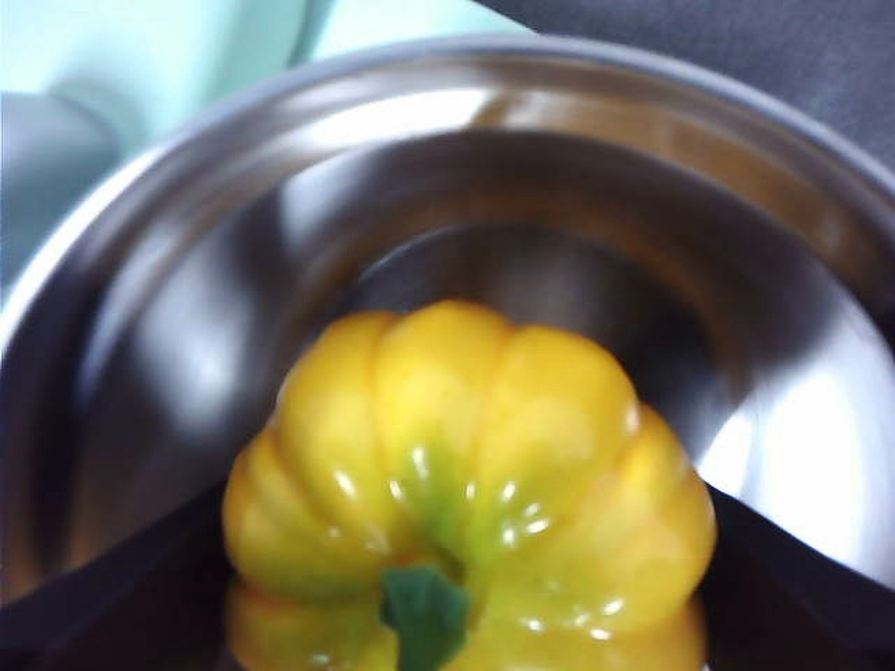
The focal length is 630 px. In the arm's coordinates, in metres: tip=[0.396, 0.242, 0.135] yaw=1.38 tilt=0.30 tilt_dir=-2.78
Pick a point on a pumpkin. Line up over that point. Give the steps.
Pumpkin: pixel (469, 475)
Spot straight below the gripper: (463, 484)
Error right in the picture ≈ 0.006 m
Error up in the picture ≈ 0.016 m
Picture right, in the arm's axes = (cos(yaw), sin(yaw)) = (cos(1.38), sin(1.38)) = (0.190, 0.982)
Picture up, in the arm's axes = (-sin(yaw), cos(yaw)) = (-0.982, 0.190)
Move = error right × picture right + error up × picture up = 0.006 × (0.190, 0.982) + 0.016 × (-0.982, 0.190) = (-0.015, 0.009) m
Goal = tip + move = (0.396, 0.242) + (-0.015, 0.009) = (0.381, 0.251) m
Length of the move = √((-0.015)² + 0.009²) = 0.017 m
Lined up to begin with (within 0.02 m)? 0.017 < 0.02, so yes
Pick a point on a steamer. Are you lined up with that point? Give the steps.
Steamer: pixel (462, 169)
Spot straight below the gripper: (463, 484)
Error right in the picture ≈ -0.003 m
Error up in the picture ≈ 0.062 m
Picture right, in the arm's axes = (cos(yaw), sin(yaw)) = (cos(1.38), sin(1.38)) = (0.190, 0.982)
Picture up, in the arm's axes = (-sin(yaw), cos(yaw)) = (-0.982, 0.190)
Move = error right × picture right + error up × picture up = -0.003 × (0.190, 0.982) + 0.062 × (-0.982, 0.190) = (-0.061, 0.009) m
Goal = tip + move = (0.396, 0.242) + (-0.061, 0.009) = (0.335, 0.251) m
Length of the move = √((-0.061)² + 0.009²) = 0.062 m
Lined up (within 0.02 m)? 0.062 ≥ 0.02, so no
